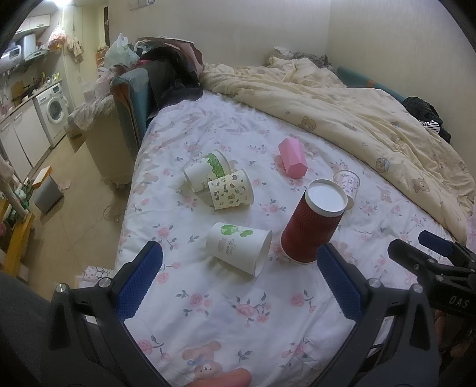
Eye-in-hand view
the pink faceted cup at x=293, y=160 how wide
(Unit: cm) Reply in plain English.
roughly 5.9 centimetres

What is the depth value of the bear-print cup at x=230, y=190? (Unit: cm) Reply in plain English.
That's 31.8 centimetres.

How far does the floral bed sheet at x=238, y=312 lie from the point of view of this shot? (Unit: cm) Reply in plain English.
I'd say 21.4 centimetres.

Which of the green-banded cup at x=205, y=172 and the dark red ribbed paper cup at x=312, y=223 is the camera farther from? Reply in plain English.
My answer is the green-banded cup.

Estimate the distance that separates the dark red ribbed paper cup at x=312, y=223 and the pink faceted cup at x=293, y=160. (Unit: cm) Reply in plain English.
Best guess: 22.5 centimetres.

